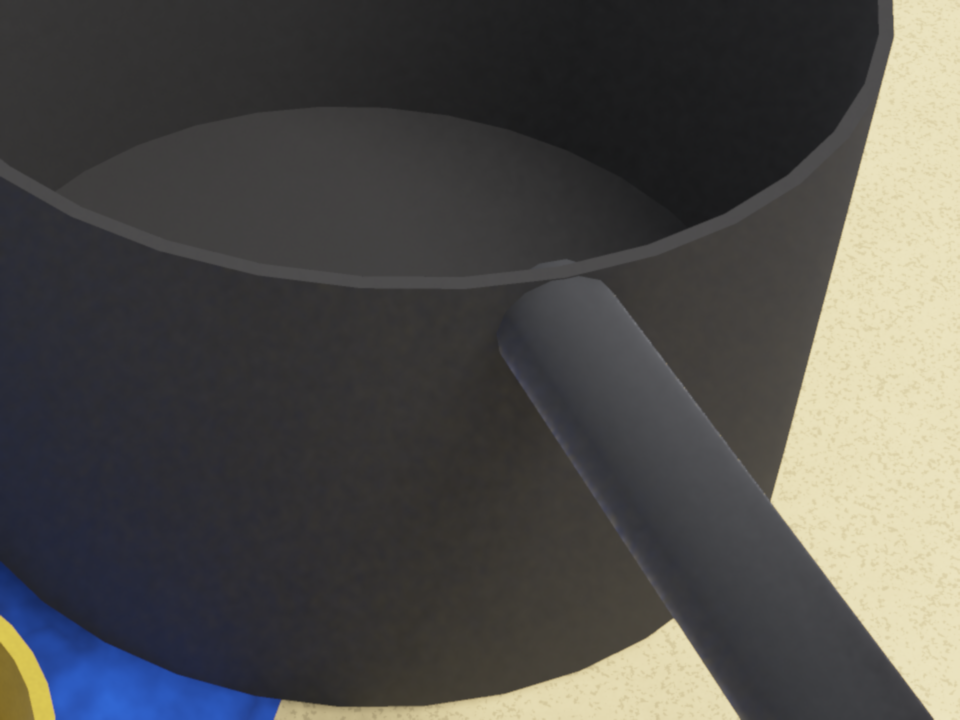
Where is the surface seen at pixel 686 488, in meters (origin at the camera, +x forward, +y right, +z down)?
(0.362, 0.031, 0.019)

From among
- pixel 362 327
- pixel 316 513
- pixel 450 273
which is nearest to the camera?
pixel 362 327

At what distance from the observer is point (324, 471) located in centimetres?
43.7

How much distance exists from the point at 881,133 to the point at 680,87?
0.08 metres

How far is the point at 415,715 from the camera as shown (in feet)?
1.59

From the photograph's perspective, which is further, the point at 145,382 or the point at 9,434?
the point at 9,434

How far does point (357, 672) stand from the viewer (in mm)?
478

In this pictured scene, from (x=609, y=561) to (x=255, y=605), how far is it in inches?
2.73

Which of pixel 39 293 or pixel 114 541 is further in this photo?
pixel 114 541

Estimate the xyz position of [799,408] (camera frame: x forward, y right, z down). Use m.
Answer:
(0.559, 0.073, 0.011)

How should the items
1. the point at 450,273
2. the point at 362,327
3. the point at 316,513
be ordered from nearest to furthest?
the point at 362,327 → the point at 316,513 → the point at 450,273

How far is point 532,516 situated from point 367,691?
0.187 ft

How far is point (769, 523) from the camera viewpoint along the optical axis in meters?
0.35

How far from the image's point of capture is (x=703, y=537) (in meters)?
0.35

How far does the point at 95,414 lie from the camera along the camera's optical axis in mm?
445

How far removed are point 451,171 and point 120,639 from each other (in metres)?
0.17

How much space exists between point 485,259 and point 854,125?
0.498 feet

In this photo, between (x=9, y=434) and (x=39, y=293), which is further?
(x=9, y=434)

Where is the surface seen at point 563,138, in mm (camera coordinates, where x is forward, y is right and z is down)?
(612, 21, -56)

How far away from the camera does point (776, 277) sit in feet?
1.47

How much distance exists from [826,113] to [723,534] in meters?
0.19

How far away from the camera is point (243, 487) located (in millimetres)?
443

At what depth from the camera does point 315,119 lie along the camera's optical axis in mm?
616
